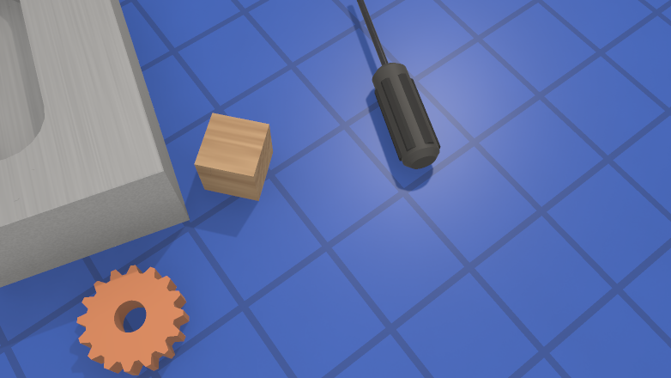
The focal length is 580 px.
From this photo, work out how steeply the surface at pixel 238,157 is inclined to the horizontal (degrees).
about 0°
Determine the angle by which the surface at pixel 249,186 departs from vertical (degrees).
about 0°
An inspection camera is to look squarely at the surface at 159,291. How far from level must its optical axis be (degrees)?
about 90°
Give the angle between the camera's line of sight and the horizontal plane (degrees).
about 66°
